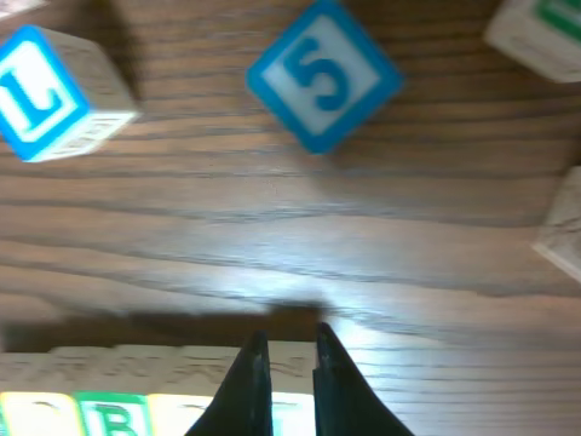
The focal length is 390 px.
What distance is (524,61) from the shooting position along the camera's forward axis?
12.0cm

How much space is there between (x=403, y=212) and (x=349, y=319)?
0.151ft

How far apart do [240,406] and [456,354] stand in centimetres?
11.4

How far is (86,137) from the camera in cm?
13.1

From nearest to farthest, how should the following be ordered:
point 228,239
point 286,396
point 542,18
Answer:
point 542,18 < point 286,396 < point 228,239

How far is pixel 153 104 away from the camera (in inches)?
5.54

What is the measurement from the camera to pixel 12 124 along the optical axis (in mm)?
117

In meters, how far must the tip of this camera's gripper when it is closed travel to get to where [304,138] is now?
0.058

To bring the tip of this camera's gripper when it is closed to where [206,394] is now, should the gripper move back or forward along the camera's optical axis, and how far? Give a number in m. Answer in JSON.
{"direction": "forward", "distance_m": 0.040}

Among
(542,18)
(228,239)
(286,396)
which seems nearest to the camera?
(542,18)

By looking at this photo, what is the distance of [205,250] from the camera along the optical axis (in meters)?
0.152

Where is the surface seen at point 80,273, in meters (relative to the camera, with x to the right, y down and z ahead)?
(-0.089, 0.023, 0.163)

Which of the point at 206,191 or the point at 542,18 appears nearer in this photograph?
the point at 542,18

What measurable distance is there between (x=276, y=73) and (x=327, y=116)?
1.8 cm

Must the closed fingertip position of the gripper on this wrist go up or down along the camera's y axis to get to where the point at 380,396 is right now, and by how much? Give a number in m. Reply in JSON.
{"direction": "down", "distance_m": 0.037}

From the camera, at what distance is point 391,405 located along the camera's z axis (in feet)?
0.520

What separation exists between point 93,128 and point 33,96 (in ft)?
0.062

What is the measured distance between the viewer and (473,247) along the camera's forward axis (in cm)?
13.9

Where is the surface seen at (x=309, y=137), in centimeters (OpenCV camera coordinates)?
(0.5, -2.2, 10.7)

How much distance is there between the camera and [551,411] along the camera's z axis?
5.91 inches

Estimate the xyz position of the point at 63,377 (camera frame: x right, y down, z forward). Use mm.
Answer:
(-91, 64, 154)

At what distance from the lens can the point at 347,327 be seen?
0.153 metres

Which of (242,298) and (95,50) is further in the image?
(242,298)

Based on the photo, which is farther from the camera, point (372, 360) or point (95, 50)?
point (372, 360)

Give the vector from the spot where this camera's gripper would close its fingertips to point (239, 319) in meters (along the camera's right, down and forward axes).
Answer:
(-0.018, 0.006, 0.063)

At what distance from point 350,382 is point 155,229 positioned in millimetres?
109

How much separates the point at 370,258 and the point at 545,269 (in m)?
0.059
